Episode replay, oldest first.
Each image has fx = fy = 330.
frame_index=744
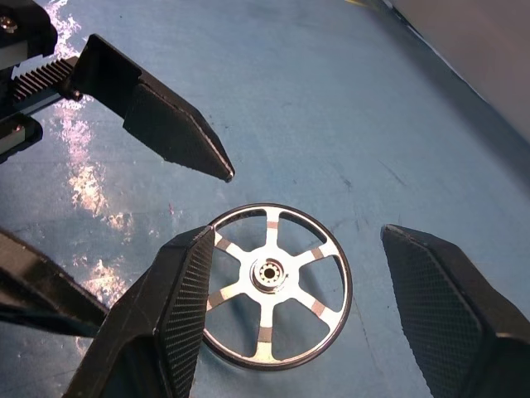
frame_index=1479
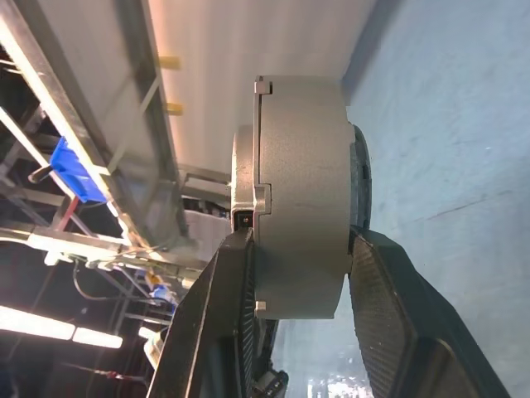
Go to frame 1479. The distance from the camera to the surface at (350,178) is 9 cm.
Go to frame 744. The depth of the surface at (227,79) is 30 cm.
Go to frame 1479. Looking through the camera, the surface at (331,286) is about 10 cm away.
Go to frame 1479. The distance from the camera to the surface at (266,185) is 9 cm.
